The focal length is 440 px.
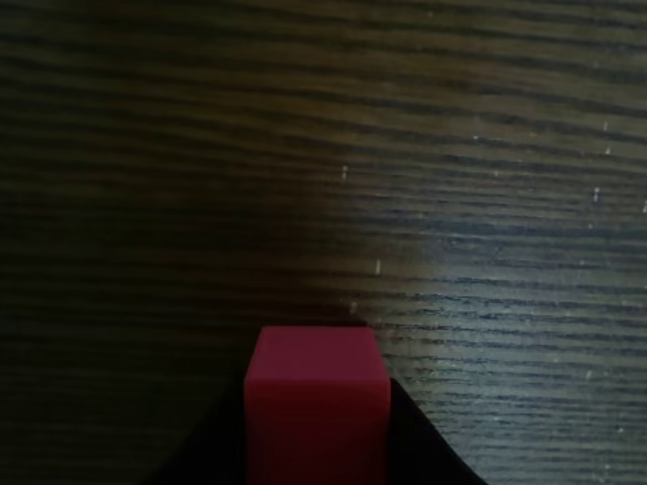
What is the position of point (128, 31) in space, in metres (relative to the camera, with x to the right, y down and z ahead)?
(-0.042, -0.046, 0.093)

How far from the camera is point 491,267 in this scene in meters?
0.11

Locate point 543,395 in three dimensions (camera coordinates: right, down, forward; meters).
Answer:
(0.056, 0.039, 0.111)

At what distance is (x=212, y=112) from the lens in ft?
0.32

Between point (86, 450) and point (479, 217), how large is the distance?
0.361ft

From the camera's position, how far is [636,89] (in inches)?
4.08

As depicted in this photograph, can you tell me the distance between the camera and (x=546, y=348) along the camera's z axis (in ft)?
0.36

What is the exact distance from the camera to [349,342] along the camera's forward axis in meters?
0.10

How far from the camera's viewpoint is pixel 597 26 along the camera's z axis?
0.332 ft

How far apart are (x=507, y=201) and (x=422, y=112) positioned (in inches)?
1.15

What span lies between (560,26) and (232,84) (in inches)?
2.98

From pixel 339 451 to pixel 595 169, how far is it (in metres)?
0.09

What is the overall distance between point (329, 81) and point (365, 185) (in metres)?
0.03

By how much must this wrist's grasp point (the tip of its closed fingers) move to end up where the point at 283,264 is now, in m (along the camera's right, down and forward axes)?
(-0.007, -0.031, 0.006)

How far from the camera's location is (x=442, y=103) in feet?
0.33

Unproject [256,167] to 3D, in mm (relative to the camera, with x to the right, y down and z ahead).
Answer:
(-15, -17, 99)

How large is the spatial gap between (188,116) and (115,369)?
62 mm

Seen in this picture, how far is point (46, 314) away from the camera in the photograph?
0.10 metres

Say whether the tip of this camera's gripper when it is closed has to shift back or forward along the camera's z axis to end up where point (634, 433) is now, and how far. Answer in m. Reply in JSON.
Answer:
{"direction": "forward", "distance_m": 0.018}

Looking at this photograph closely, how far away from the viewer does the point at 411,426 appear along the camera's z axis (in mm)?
76

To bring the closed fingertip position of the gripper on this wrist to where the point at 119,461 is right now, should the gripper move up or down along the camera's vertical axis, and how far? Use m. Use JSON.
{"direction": "down", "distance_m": 0.018}

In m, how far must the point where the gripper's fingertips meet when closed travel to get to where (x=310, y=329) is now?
0.02
